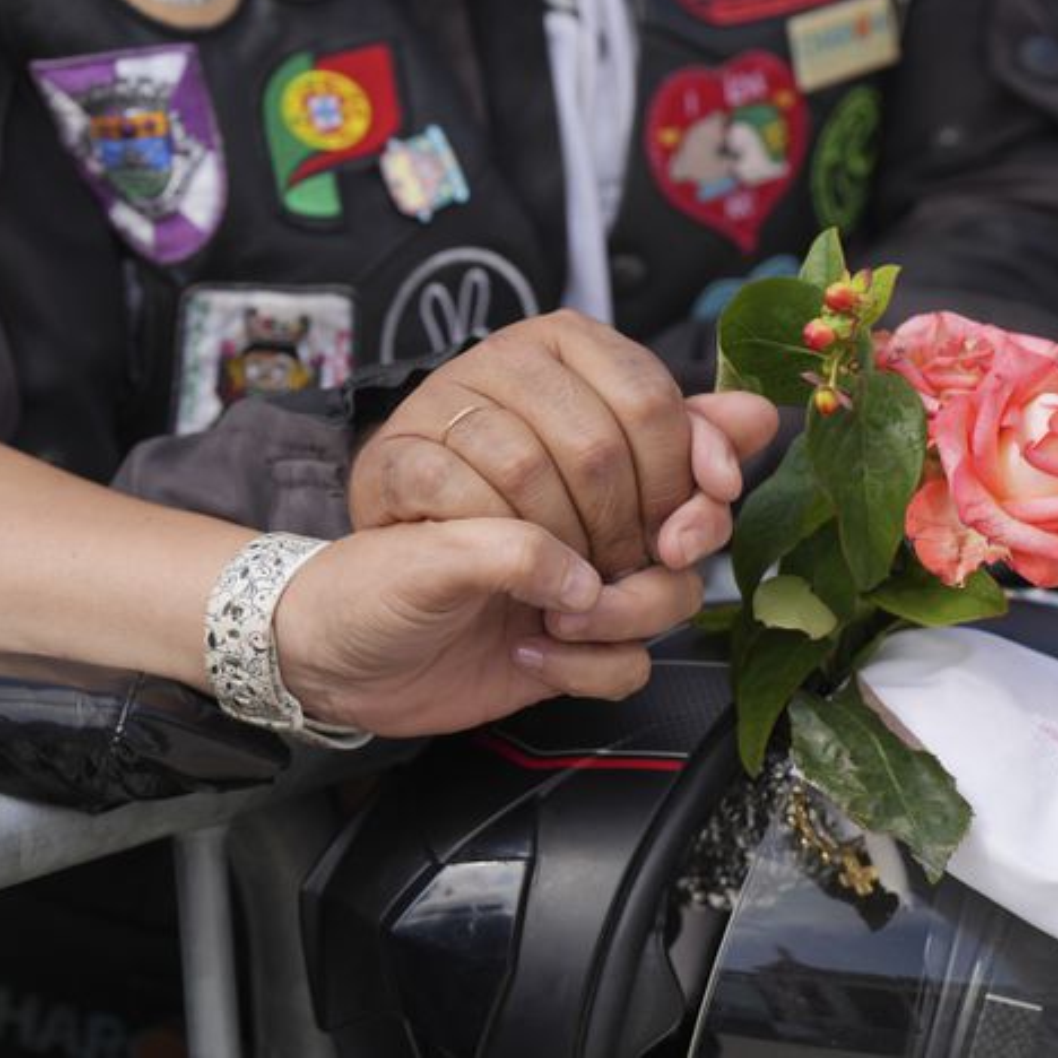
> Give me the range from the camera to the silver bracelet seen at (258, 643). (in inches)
~35.5 inches
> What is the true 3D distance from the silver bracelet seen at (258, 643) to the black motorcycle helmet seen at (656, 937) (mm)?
~144 millimetres
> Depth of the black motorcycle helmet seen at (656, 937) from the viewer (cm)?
~91.2 centimetres
